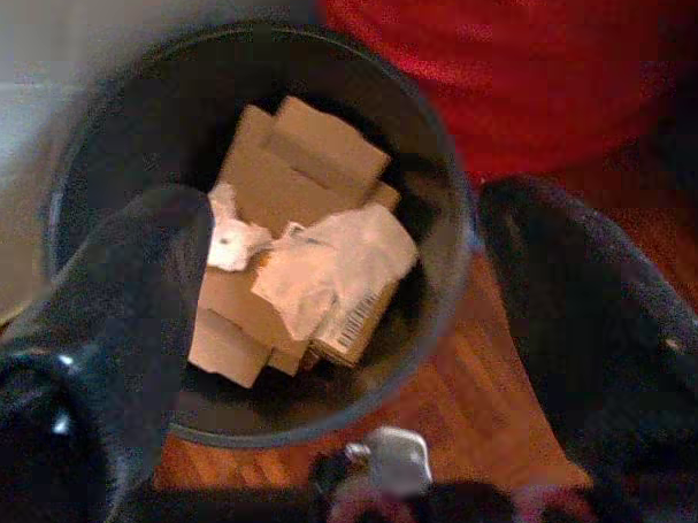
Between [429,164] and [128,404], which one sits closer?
[128,404]

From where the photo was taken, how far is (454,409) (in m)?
0.53

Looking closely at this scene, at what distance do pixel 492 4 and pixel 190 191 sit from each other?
23.5 cm

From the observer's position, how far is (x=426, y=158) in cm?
31.6

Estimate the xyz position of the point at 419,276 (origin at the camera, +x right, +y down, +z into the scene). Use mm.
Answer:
(53, 11, 356)

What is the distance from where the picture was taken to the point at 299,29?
0.986ft

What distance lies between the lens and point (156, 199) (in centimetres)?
8.1

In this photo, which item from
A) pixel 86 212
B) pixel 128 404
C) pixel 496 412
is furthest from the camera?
pixel 496 412

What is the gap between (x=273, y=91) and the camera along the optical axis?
35.2 centimetres

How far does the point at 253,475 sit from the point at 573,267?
0.56 metres

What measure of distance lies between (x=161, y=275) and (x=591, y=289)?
0.06 m

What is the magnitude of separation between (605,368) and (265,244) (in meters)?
0.38

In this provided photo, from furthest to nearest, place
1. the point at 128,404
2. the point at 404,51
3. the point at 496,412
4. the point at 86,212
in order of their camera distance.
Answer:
the point at 496,412, the point at 86,212, the point at 404,51, the point at 128,404

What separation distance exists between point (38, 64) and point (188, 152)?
11.8cm

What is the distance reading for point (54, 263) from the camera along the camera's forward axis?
32.1cm

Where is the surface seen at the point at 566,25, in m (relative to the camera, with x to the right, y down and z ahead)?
(0.136, -0.148, 0.294)

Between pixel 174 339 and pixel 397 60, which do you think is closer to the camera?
pixel 174 339

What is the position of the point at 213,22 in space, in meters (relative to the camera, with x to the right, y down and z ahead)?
(-0.103, -0.181, 0.351)

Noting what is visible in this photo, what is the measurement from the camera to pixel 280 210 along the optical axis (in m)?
0.41

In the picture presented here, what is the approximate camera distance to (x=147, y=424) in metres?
0.07

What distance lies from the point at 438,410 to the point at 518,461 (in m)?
0.10

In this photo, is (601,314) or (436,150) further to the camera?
(436,150)

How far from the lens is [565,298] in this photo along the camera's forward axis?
7.1 cm
